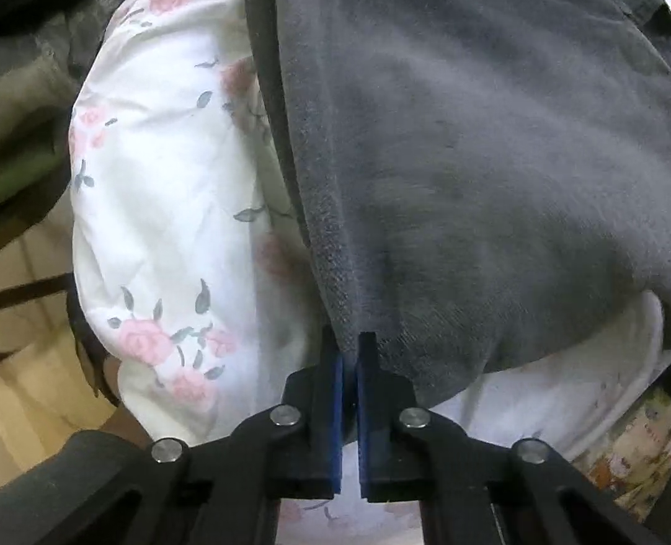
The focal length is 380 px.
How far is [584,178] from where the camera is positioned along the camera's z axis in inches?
6.13

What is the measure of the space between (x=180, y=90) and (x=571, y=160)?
195 millimetres

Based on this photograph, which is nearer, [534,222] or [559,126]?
[534,222]

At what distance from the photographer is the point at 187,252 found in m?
0.147

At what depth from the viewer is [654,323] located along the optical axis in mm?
181

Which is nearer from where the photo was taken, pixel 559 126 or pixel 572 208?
pixel 572 208

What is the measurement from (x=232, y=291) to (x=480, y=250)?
9.8 cm

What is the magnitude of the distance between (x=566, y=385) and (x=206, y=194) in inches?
8.07

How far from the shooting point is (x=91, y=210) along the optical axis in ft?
0.477

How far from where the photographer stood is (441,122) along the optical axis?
0.152 meters

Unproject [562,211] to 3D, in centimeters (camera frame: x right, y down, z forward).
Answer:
(9.9, -2.5, 14.4)

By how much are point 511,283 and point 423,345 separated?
0.044 meters

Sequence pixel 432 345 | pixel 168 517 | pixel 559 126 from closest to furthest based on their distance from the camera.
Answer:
pixel 168 517 → pixel 432 345 → pixel 559 126

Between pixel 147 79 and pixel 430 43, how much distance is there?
0.146 m

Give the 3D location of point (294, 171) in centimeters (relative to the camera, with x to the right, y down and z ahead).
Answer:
(-1.5, -3.6, 13.4)

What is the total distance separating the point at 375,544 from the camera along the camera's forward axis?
171 millimetres

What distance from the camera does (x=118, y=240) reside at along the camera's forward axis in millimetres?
146

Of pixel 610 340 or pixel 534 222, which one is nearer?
pixel 534 222

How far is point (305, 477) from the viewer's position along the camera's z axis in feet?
0.230

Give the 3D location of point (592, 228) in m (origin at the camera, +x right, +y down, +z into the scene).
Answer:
(0.116, -0.018, 0.144)

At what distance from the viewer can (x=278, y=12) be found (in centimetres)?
14.2

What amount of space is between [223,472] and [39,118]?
21.5cm

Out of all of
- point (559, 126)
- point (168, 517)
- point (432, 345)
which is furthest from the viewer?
point (559, 126)
